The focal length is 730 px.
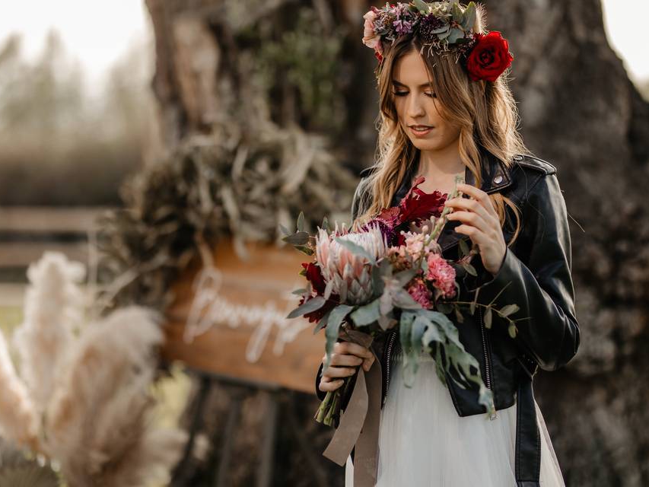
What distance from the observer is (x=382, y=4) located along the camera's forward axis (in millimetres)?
3428

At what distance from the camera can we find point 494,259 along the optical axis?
1452 millimetres

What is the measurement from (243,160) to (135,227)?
24.6 inches

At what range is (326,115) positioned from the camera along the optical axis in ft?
12.4

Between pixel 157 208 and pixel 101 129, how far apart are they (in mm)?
12739

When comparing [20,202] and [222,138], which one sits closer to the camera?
[222,138]

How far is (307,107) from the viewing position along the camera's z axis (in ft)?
12.5

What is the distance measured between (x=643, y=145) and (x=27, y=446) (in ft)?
9.07

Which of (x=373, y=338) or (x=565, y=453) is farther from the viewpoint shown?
(x=565, y=453)

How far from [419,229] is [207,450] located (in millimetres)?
2777

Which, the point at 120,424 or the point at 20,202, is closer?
the point at 120,424

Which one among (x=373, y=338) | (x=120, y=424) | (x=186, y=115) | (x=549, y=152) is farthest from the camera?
(x=186, y=115)

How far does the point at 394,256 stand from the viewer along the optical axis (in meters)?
1.45

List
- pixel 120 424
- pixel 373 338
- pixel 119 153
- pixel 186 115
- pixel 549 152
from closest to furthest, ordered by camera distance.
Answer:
pixel 373 338 < pixel 120 424 < pixel 549 152 < pixel 186 115 < pixel 119 153

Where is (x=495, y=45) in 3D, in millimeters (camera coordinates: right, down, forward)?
(369, -428, 1573)

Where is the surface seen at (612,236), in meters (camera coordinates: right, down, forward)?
(1.19, -0.03, 3.02)

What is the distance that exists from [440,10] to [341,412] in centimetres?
92

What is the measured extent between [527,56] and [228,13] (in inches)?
63.3

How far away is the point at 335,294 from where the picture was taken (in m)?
1.47

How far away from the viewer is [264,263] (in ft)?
10.7

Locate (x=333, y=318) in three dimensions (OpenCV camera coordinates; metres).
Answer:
(0.02, 0.14, 1.40)

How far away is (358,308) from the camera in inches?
55.6

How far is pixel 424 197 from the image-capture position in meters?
1.51
